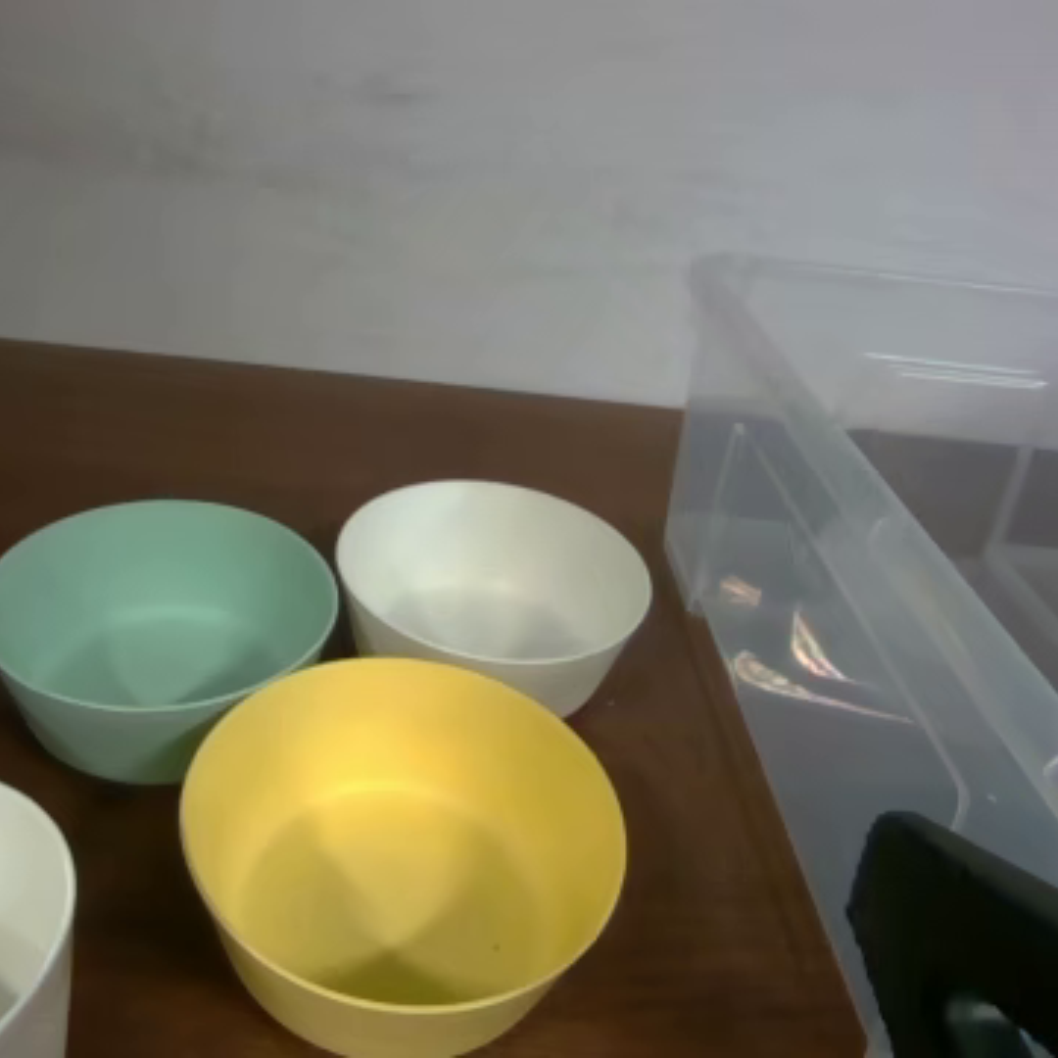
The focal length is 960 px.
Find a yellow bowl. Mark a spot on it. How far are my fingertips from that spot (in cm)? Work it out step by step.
Where the fingertips would meet: pixel (403, 869), depth ≈ 9.5 cm
Yellow bowl: pixel (398, 803), depth ≈ 30.7 cm
Ahead = object depth - fingertip depth = 30.7 - 9.5 = 21.2 cm
Right of the fingertips ≈ -0.4 cm
Down from the fingertips ≈ 5.4 cm
Total distance = √(ahead² + right² + down²) = √(21.2² + (-0.4)² + 5.4²) = 21.9 cm
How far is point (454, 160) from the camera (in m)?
0.551
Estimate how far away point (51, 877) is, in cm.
18.8
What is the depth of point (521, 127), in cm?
54.2
